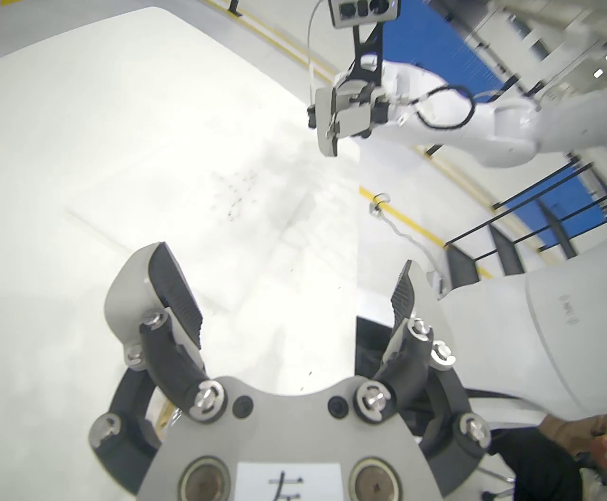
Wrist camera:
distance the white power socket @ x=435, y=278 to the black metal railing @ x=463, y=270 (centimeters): 46
